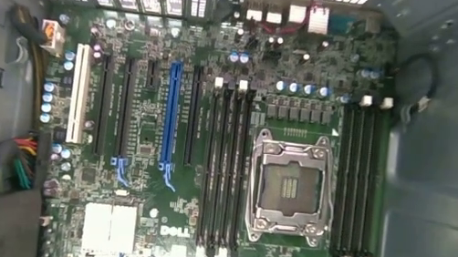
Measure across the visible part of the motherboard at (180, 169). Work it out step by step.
Actual span: about 30.5 cm
Edges: (50, 165), (382, 177)
Apparent span = sqrt((382 - 50)^2 + (177 - 165)^2) = 332 px
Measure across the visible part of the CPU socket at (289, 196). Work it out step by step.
Actual span: about 8.4 cm
Edges: (286, 235), (294, 143)
Apparent span = sqrt((294 - 286)^2 + (235 - 143)^2) = 92 px
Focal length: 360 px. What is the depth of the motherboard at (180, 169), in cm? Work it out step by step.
Depth = focal length * actual span / apparent span = 360 * 30.5 / 332 = 33.1 cm
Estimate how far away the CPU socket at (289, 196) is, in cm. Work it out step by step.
Depth = focal length * actual span / apparent span = 360 * 8.4 / 92 = 32.9 cm
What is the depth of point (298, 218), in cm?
32.9
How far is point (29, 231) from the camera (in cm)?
27.7
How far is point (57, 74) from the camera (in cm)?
31.9
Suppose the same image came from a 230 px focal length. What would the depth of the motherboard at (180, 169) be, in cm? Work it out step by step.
Depth = focal length * actual span / apparent span = 230 * 30.5 / 332 = 21.1 cm
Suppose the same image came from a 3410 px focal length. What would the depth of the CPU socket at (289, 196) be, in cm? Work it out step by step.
Depth = focal length * actual span / apparent span = 3410 * 8.4 / 92 = 311.3 cm
